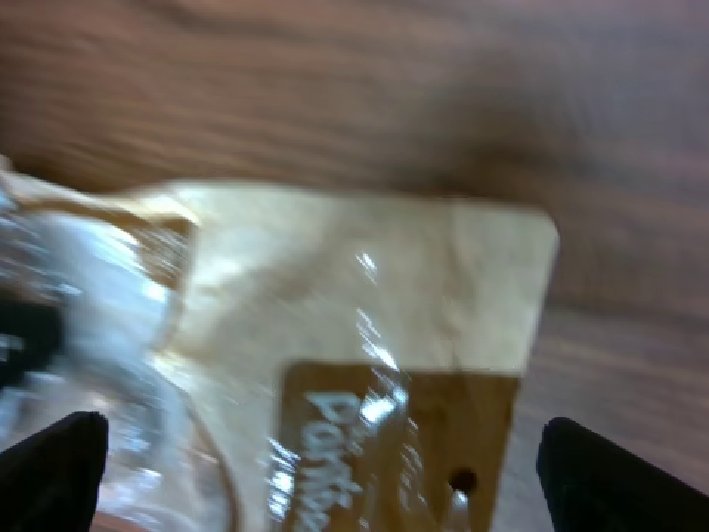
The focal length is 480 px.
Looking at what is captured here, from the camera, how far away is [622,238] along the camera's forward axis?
120 mm

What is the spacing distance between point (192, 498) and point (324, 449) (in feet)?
0.178

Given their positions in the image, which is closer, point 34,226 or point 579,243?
point 579,243

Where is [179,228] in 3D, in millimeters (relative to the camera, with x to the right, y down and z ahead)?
(-55, -12, 147)

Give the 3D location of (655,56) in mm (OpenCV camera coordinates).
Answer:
(67, -47, 110)

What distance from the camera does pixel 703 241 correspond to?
115 millimetres

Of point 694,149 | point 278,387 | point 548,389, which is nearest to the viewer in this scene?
point 694,149

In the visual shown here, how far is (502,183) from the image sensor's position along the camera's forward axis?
0.125 metres

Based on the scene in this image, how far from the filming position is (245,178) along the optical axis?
144mm

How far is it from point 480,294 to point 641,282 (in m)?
0.038

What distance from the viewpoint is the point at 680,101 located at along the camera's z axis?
111 mm

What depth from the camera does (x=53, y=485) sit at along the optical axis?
0.076m

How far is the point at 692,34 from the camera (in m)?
0.108

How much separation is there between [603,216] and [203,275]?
0.112 m

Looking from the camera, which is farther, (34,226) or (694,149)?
(34,226)

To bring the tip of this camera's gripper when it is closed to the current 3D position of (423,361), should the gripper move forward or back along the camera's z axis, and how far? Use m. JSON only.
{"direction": "forward", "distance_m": 0.046}

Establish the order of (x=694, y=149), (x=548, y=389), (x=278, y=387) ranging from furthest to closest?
(x=278, y=387) → (x=548, y=389) → (x=694, y=149)

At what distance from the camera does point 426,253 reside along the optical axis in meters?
0.134

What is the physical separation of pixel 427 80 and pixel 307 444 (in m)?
0.115

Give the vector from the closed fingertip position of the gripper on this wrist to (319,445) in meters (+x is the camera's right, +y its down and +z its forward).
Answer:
(-0.005, 0.023, 0.060)

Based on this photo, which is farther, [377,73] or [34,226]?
[34,226]

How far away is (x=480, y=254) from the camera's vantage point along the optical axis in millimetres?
130

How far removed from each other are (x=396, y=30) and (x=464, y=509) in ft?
0.453

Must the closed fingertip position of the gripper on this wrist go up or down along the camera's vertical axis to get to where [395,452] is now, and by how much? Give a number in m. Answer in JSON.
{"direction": "down", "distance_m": 0.023}

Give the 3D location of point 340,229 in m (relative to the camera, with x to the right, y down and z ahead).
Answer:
(-0.004, -0.010, 0.139)

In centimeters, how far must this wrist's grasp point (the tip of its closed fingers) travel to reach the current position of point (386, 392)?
5.3

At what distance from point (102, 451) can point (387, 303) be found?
0.265 ft
